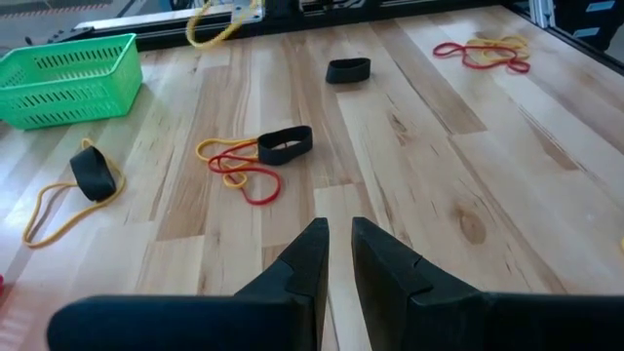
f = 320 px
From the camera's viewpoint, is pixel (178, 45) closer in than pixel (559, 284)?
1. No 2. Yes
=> 1. No
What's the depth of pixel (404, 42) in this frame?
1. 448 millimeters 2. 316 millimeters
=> 1. 448 millimeters
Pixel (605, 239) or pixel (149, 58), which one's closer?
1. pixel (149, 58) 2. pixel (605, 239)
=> 2. pixel (605, 239)
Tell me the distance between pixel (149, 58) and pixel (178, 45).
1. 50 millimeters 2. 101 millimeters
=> 1. 50 millimeters
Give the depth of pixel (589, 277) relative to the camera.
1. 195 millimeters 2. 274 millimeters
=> 1. 195 millimeters
